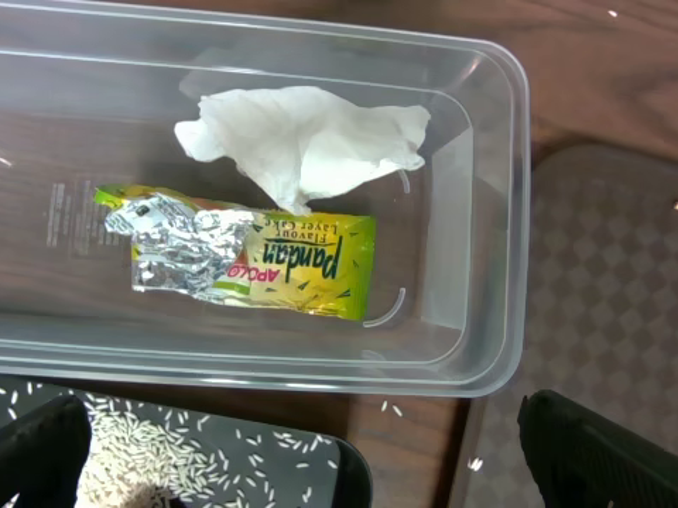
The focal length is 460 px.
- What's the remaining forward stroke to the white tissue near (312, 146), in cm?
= 13.7
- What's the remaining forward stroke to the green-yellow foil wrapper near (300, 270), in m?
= 0.143
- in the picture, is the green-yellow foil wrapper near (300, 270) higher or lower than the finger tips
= Higher.
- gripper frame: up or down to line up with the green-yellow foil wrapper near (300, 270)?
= down
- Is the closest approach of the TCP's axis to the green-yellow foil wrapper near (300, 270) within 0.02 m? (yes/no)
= No.
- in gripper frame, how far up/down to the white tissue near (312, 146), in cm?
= up 2.5
